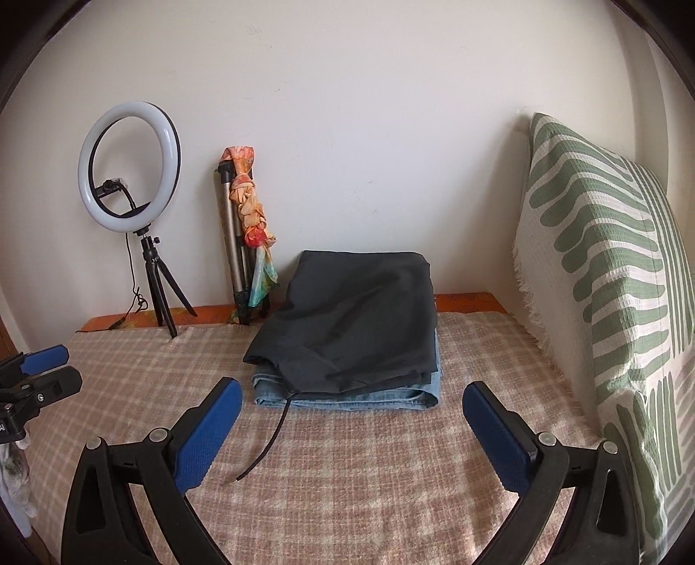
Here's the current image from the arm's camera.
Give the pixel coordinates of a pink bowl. I can't spot any pink bowl.
